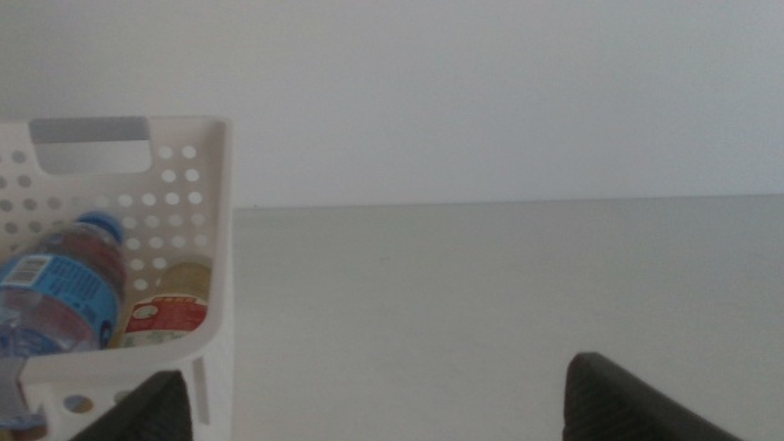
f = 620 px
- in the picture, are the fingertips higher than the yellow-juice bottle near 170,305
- no
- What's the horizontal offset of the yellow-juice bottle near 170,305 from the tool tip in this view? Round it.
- 12 cm to the left
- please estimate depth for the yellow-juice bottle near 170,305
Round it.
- 37 cm
